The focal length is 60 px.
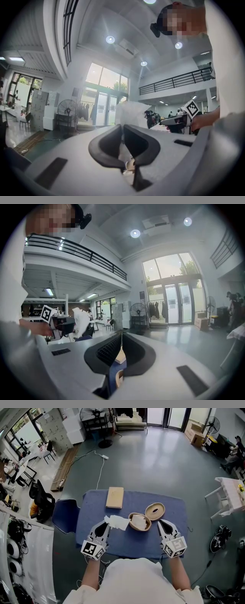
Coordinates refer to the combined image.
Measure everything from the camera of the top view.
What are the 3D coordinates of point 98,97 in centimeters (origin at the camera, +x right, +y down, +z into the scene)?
(-147.2, 4.0, 355.0)

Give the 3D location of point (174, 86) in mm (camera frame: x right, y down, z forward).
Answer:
(3613, -666, 3099)

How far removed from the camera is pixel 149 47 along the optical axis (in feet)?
10.445

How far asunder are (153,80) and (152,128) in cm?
428.1

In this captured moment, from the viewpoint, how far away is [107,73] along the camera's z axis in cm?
416.1

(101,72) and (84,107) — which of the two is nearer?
(84,107)

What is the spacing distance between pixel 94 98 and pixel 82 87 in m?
0.961

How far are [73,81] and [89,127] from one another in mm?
2589

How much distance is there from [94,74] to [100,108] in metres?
2.270

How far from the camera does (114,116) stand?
4006 millimetres

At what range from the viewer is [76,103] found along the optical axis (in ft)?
7.672

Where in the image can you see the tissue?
(132, 113)

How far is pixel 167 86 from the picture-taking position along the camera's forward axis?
11.609ft

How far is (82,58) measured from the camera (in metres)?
2.827

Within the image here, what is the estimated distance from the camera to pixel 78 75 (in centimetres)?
263.1

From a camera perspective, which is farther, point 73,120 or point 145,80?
point 145,80

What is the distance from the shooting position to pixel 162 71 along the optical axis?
402.1 centimetres
